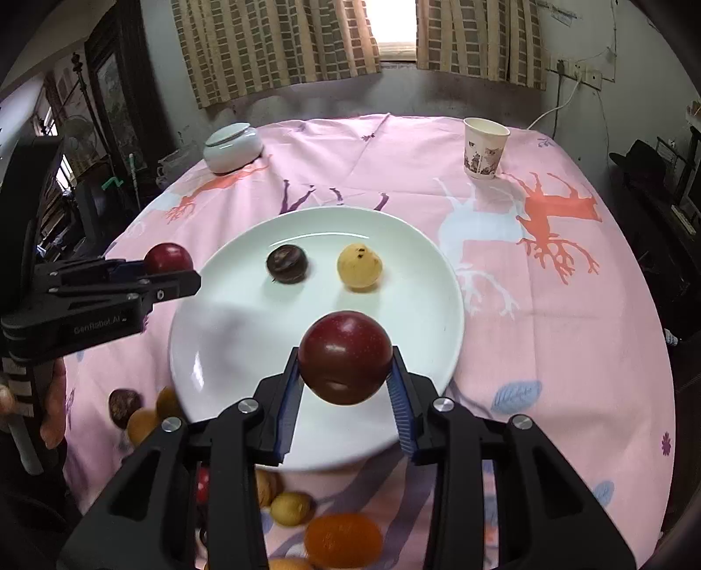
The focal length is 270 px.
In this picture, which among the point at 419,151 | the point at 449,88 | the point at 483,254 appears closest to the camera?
the point at 483,254

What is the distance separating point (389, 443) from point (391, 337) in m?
0.090

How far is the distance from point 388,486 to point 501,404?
9.9 centimetres

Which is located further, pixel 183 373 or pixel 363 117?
pixel 363 117

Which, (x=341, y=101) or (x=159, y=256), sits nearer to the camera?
(x=159, y=256)

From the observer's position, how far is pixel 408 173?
0.379 m

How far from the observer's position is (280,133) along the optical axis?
0.598m

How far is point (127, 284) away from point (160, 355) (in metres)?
0.163

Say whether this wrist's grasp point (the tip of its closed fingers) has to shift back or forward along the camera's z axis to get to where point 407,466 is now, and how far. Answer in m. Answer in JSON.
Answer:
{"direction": "forward", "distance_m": 0.020}

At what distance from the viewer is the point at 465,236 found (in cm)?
27.4

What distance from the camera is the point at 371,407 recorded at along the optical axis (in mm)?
176

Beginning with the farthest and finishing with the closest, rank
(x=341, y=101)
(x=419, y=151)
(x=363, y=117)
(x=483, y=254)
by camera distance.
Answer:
(x=341, y=101), (x=363, y=117), (x=419, y=151), (x=483, y=254)

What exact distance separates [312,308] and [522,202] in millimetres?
298

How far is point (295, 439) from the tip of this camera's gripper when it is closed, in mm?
87

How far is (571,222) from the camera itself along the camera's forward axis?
0.248 metres

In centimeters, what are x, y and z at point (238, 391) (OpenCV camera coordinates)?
(-8.9, 8.6, 19.6)

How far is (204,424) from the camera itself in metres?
0.067

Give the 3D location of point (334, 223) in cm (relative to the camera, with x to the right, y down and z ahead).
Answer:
(-1.3, -6.7, 28.4)

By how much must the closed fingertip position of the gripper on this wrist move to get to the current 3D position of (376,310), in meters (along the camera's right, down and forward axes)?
(0.024, -0.016, 0.099)

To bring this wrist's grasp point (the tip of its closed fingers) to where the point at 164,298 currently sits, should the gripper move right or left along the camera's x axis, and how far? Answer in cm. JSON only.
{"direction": "left", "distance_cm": 11.5}

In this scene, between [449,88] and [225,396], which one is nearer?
[225,396]

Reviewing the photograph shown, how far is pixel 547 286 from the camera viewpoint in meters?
0.210

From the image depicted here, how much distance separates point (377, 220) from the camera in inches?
10.59

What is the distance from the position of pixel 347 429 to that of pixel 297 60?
1099mm

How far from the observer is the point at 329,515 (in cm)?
13.0

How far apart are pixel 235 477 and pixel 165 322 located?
28.7cm

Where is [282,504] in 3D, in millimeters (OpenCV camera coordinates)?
(-40, 136, 124)
